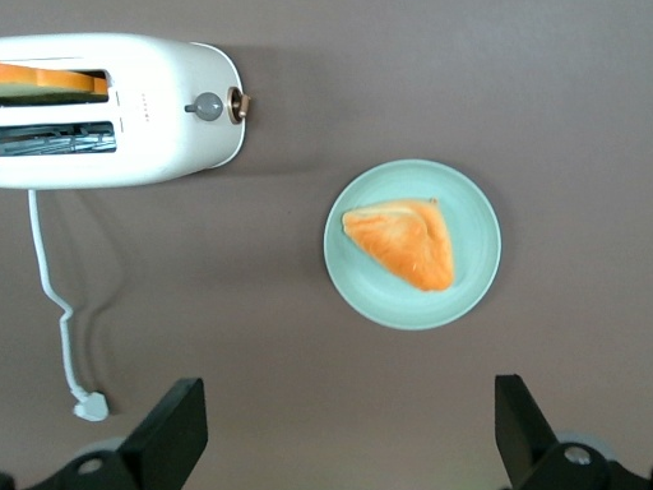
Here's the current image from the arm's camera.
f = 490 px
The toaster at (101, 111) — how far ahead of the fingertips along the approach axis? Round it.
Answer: Approx. 27 cm.
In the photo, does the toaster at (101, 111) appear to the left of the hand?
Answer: Yep.
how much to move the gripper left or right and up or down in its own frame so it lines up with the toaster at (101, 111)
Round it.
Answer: Left: 23 cm, then up: 10 cm.
